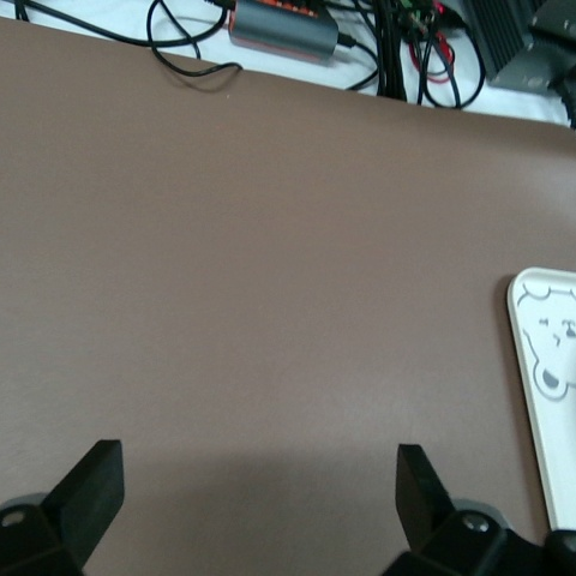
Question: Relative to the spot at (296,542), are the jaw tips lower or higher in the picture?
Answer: higher

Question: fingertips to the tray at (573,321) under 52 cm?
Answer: yes

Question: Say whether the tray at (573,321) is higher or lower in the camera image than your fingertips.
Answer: higher

